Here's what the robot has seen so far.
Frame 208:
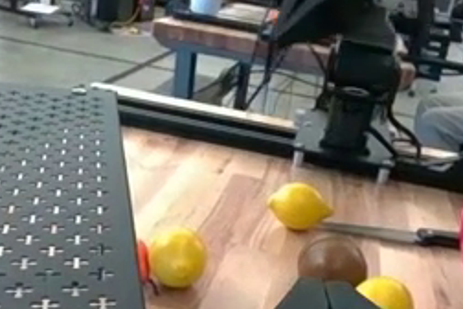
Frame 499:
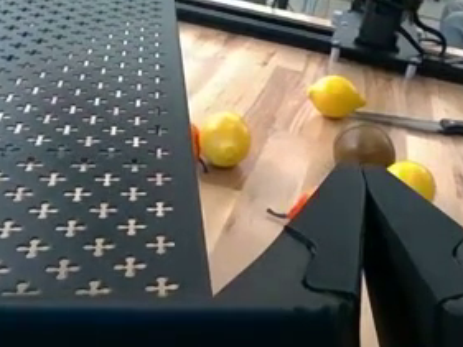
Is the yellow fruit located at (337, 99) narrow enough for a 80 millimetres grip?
yep

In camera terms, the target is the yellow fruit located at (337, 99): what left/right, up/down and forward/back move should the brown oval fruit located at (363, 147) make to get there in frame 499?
left by 16 millimetres; up by 40 millimetres; forward by 117 millimetres

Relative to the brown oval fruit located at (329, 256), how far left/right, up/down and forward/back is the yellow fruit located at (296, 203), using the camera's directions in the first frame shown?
left by 19 millimetres; up by 42 millimetres; forward by 113 millimetres

